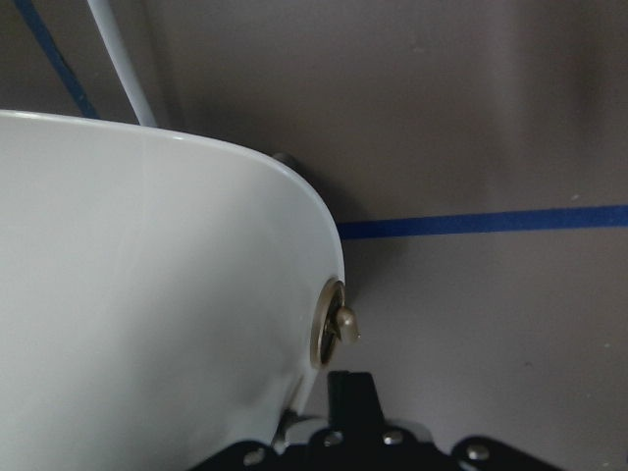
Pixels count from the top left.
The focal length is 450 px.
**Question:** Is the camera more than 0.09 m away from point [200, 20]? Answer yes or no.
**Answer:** Yes.

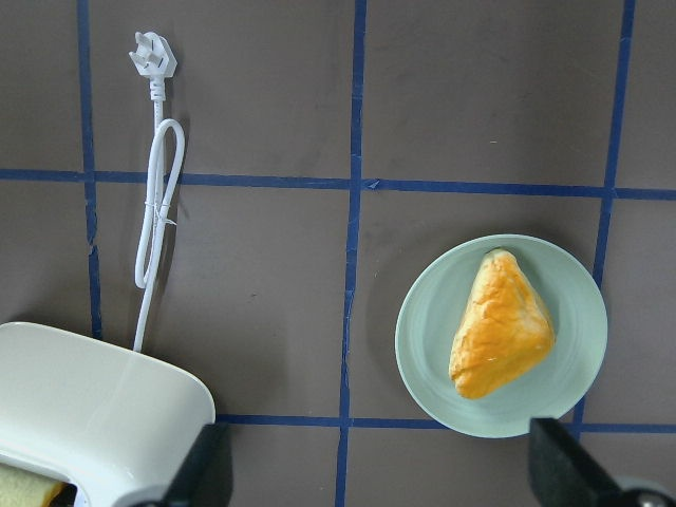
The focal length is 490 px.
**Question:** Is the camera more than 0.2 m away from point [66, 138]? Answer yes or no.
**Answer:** Yes.

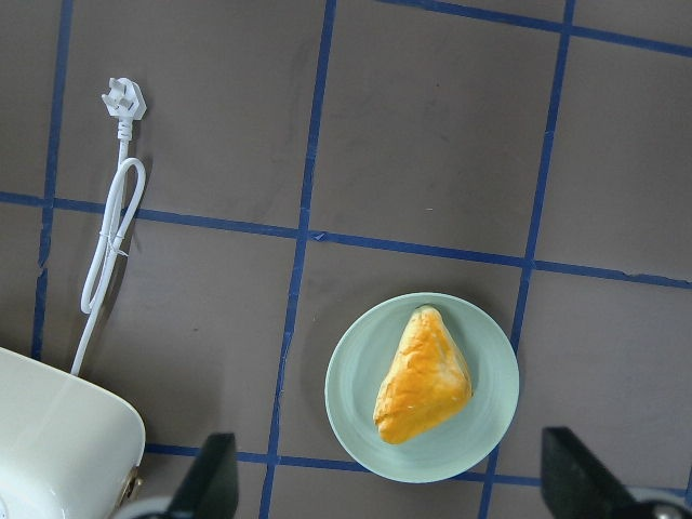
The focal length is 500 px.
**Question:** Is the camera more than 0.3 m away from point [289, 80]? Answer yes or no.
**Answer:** Yes.

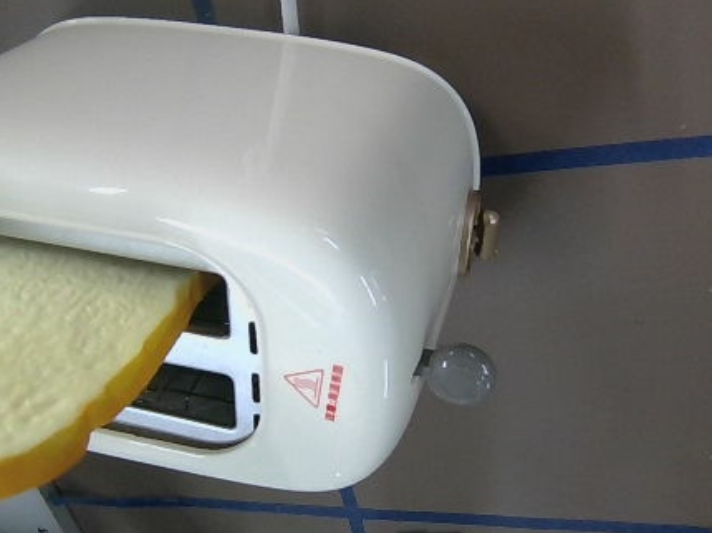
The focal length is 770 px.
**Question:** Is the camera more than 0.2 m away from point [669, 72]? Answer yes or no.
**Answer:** Yes.

